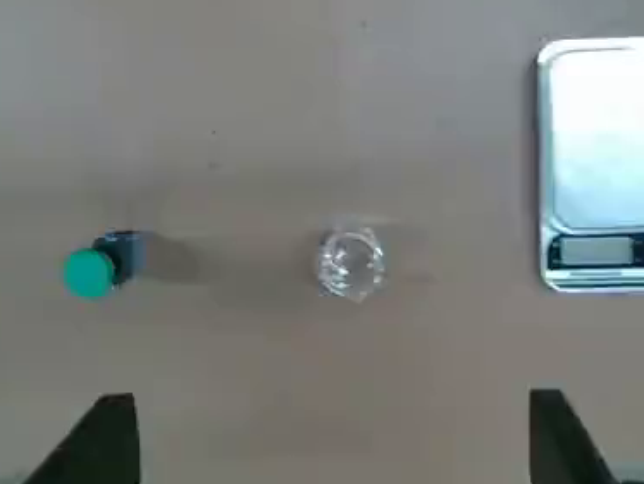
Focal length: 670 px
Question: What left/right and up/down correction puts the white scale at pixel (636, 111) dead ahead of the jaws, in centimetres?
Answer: right: 20.8 cm / up: 5.2 cm

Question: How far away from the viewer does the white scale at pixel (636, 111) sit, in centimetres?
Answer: about 51.3 cm

